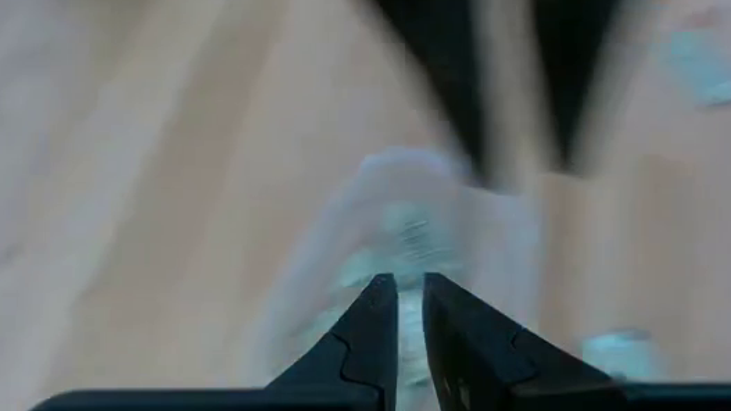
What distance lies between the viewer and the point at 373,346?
0.069m

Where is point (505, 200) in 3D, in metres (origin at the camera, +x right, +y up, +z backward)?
(0.081, 0.003, -0.261)

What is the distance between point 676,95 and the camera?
29.1 cm

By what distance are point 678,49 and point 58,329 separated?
1.373ft

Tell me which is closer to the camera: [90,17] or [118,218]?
[118,218]

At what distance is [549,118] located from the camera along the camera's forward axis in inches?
5.83

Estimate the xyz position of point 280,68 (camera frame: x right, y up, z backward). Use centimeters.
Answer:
(-5.5, 9.0, -29.5)

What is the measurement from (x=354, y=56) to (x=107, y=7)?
179 millimetres

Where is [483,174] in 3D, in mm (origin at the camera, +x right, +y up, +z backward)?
(36, 9, -137)

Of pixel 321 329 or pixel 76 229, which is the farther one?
pixel 76 229

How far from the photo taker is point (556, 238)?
9.96 inches

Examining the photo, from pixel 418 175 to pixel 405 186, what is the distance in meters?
0.011

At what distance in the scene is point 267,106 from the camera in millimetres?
283

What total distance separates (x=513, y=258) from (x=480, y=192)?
0.043 metres

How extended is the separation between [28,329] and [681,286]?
349 mm

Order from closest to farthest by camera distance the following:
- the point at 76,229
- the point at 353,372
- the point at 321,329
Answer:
the point at 353,372, the point at 321,329, the point at 76,229

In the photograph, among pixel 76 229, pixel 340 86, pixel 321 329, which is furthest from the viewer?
pixel 340 86

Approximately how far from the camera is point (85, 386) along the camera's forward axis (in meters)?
0.220

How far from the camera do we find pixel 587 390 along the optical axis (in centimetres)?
4.2

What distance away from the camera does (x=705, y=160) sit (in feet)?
0.896

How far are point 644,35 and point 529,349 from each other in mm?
328

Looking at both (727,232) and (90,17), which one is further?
(90,17)

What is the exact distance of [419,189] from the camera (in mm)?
263
